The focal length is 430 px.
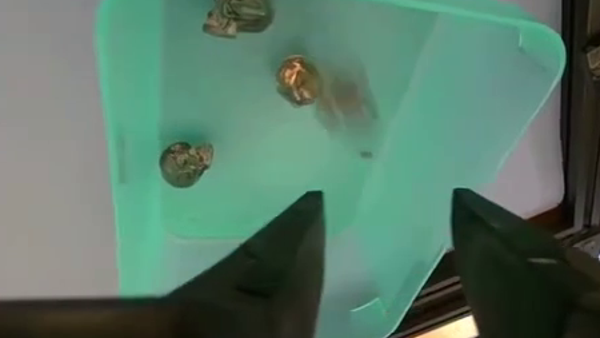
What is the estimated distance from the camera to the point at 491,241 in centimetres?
7.9

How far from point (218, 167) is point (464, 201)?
14.2 centimetres

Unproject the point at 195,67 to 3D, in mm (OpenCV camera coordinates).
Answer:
(-41, -40, 175)

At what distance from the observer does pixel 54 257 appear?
0.790 ft

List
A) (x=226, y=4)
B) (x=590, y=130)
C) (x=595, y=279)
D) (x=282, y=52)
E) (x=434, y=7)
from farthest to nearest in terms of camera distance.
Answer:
(x=590, y=130), (x=282, y=52), (x=226, y=4), (x=434, y=7), (x=595, y=279)

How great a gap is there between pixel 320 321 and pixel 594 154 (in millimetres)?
183

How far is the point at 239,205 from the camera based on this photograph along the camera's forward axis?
0.236 metres

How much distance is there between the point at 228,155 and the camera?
0.210 m

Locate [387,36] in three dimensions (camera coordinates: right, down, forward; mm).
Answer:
(37, -56, 178)

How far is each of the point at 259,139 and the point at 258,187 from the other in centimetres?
3.3

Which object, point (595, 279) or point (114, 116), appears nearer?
point (595, 279)

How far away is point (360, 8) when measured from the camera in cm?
16.8

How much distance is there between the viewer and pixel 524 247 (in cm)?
7.1

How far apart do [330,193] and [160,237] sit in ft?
0.302

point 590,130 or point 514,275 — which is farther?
point 590,130

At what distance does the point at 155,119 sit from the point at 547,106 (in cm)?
19.8

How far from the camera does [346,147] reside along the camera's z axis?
22.0 centimetres

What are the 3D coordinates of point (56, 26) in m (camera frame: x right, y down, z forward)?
(-0.085, -0.050, 0.159)

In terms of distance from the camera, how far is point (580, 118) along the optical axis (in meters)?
0.215

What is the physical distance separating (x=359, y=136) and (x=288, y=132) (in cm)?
3.6

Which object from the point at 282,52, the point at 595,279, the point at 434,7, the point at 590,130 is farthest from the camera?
the point at 590,130

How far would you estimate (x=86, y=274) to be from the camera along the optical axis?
0.255 meters

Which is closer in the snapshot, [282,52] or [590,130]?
[282,52]
